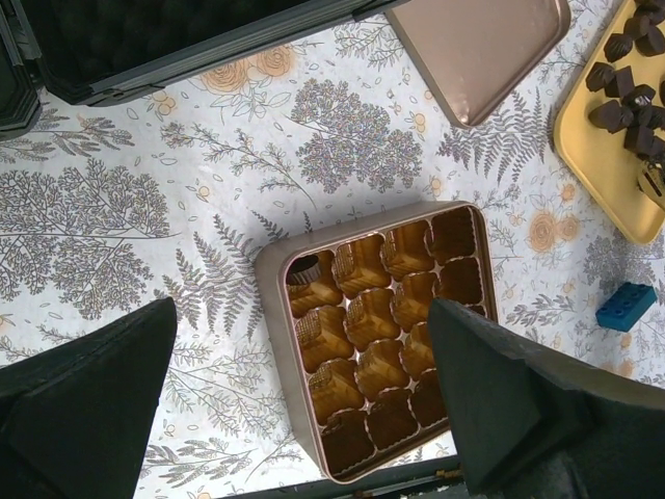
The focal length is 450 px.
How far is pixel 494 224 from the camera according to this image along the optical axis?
0.455 m

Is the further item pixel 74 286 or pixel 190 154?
pixel 190 154

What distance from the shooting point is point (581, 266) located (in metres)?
0.522

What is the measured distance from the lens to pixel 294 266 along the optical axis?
336mm

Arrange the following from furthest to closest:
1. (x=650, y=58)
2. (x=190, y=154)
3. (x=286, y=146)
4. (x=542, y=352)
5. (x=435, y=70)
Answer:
1. (x=650, y=58)
2. (x=435, y=70)
3. (x=286, y=146)
4. (x=190, y=154)
5. (x=542, y=352)

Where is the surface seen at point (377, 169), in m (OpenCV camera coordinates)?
(0.038, -0.068, 0.388)

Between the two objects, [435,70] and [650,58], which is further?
[650,58]

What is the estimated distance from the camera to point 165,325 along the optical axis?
135mm

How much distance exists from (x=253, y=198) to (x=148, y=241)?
0.273 feet

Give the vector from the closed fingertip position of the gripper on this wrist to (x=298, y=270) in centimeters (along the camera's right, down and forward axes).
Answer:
(-1.6, -0.4, 18.4)

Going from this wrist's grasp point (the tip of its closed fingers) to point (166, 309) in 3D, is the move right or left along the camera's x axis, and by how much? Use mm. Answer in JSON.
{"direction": "left", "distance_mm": 43}

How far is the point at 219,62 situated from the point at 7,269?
0.188 metres

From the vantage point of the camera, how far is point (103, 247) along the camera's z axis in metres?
0.296

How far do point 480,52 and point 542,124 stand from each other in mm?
108

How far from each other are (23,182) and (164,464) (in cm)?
22.3

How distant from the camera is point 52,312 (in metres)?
0.285

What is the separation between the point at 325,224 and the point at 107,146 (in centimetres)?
17.2

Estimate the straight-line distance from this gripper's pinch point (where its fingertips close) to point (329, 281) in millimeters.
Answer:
204

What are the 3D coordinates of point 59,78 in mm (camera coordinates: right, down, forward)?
(-144, -91, 228)

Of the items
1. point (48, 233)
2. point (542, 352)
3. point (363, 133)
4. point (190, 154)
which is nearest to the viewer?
point (542, 352)

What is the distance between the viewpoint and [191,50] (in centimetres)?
21.1

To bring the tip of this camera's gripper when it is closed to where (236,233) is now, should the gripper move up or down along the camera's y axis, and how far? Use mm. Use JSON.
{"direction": "up", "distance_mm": 33}

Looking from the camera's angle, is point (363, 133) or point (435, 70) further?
point (435, 70)

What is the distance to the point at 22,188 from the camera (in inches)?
10.69

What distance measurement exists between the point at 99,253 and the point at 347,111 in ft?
0.720

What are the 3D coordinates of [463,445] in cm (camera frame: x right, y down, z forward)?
(3.5, 5.2, 11.9)

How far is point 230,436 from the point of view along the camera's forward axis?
349mm
